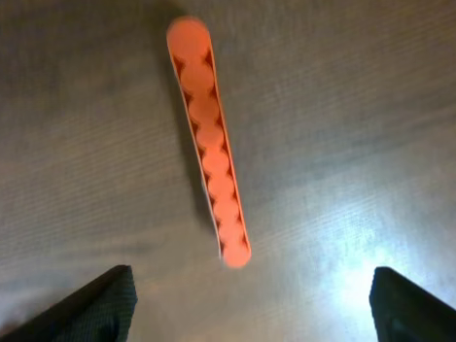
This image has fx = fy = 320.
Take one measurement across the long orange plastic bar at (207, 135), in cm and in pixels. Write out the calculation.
True size ≈ 12.5 cm
Edge pixels: (184, 17), (234, 266)
Size in the image = √((234 − 184)² + (266 − 17)²) = 254 px
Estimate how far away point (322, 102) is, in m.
0.175
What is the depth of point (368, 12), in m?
0.167
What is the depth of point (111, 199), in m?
0.174
